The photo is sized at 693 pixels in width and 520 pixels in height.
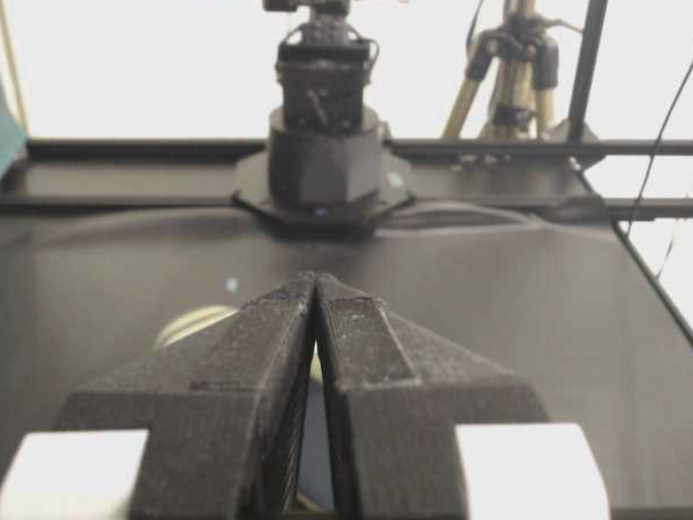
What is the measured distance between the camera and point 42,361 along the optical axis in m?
0.60

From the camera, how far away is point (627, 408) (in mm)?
565

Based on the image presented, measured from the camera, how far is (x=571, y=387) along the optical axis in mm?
585

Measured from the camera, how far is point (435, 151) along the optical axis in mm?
1000

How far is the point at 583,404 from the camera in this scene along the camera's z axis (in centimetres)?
56.7

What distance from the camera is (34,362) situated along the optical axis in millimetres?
600

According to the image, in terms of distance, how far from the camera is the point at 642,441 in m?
0.54

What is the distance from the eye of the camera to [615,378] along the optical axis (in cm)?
59.6
